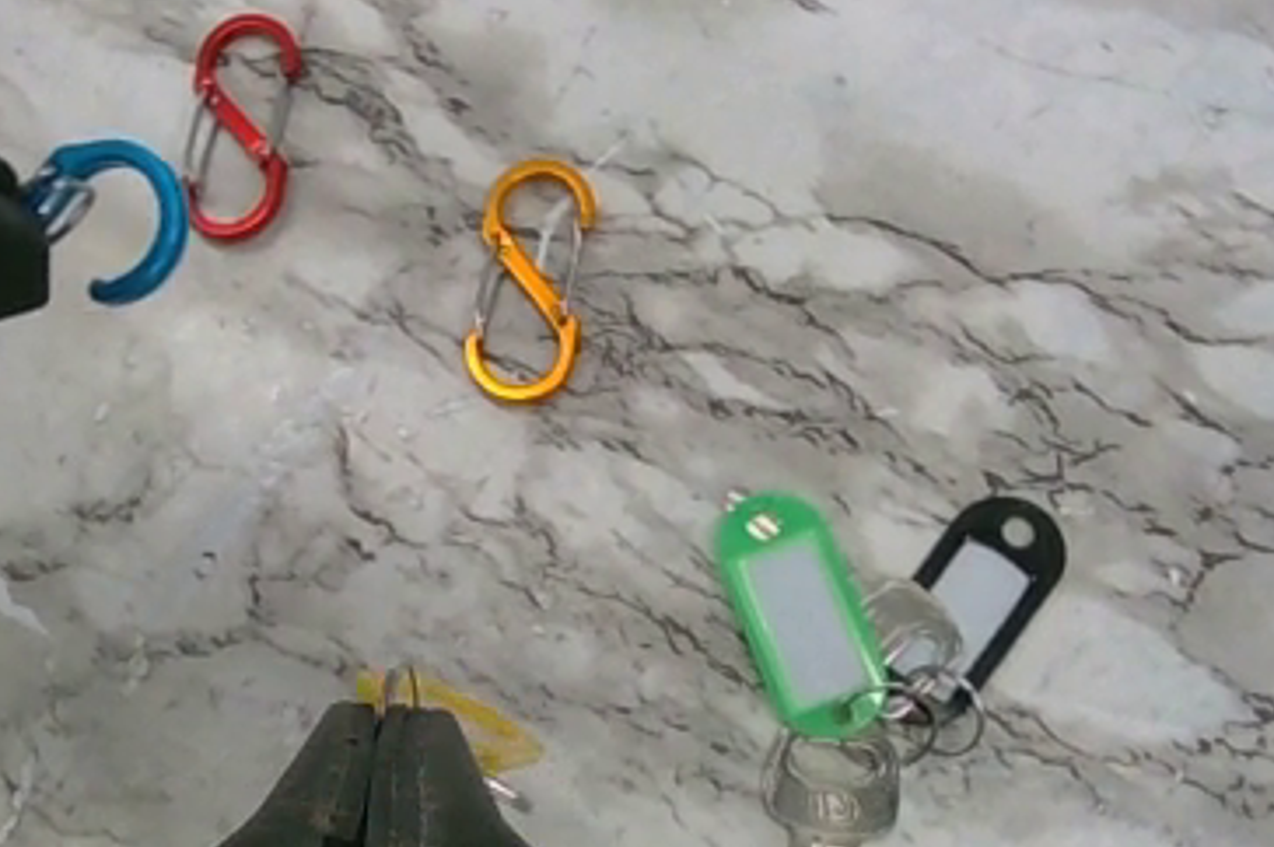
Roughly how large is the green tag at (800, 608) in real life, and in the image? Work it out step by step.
Actual size ~ 4.8 cm
Opposite edges: (756, 498), (849, 732)
Apparent size = sqrt((849 - 756)**2 + (732 - 498)**2) = 252 px
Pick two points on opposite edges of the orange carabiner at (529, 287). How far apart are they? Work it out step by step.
Actual size ~ 5.2 cm
Opposite edges: (512, 402), (549, 160)
Apparent size = sqrt((549 - 512)**2 + (402 - 160)**2) = 245 px
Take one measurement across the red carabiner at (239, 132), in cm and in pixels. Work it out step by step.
Actual size ~ 5.0 cm
Opposite edges: (224, 238), (256, 16)
Apparent size = sqrt((256 - 224)**2 + (238 - 16)**2) = 224 px
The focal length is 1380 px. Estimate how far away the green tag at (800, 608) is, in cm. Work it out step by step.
Depth = focal length * actual size / apparent size = 1380 * 4.8 / 252 = 26.3 cm
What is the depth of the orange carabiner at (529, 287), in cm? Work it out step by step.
Depth = focal length * actual size / apparent size = 1380 * 5.2 / 245 = 29.3 cm
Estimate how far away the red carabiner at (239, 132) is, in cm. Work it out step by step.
Depth = focal length * actual size / apparent size = 1380 * 5.0 / 224 = 30.8 cm
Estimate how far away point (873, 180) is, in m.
0.278
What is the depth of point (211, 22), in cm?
30.2
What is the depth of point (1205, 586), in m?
0.257
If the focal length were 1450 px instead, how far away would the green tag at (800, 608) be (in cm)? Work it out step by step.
Depth = focal length * actual size / apparent size = 1450 * 4.8 / 252 = 27.6 cm
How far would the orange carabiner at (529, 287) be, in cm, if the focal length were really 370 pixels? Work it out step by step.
Depth = focal length * actual size / apparent size = 370 * 5.2 / 245 = 7.9 cm
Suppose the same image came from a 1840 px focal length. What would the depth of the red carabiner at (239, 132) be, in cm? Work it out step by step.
Depth = focal length * actual size / apparent size = 1840 * 5.0 / 224 = 41.1 cm
